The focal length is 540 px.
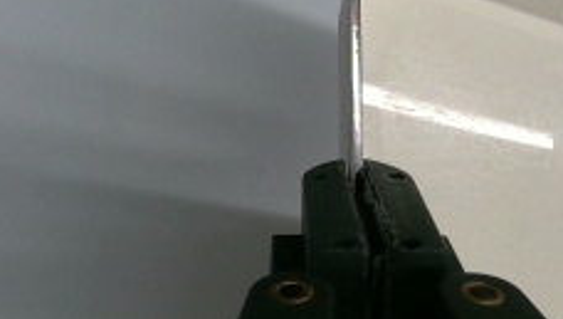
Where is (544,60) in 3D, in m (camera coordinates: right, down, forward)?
(0.083, -0.031, 0.166)

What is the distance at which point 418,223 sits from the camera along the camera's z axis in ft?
0.255

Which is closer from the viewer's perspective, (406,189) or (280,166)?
(406,189)

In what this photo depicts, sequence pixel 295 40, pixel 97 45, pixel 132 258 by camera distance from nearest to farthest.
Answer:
pixel 132 258 → pixel 97 45 → pixel 295 40

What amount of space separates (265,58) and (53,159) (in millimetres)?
107

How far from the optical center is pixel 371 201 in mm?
86

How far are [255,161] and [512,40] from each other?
4.36 inches

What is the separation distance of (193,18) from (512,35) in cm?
13.7

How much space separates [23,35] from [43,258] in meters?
0.083

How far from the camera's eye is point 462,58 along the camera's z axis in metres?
0.155

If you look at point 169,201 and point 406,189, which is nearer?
point 406,189

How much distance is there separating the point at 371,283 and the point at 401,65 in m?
0.082

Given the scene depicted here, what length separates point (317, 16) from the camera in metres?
0.279

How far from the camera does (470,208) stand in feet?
0.446

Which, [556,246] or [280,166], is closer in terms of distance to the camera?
[556,246]

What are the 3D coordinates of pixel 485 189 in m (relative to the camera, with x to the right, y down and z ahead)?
(0.054, 0.008, 0.140)

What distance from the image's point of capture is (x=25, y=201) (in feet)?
0.588

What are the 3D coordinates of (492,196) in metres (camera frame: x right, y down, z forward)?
(0.056, 0.010, 0.140)

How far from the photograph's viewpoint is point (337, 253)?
73 mm

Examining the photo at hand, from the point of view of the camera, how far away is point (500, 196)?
141mm

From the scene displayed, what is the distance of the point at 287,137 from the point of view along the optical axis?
0.240 meters

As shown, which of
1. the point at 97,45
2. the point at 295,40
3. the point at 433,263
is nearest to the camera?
the point at 433,263

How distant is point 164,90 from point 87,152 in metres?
0.042
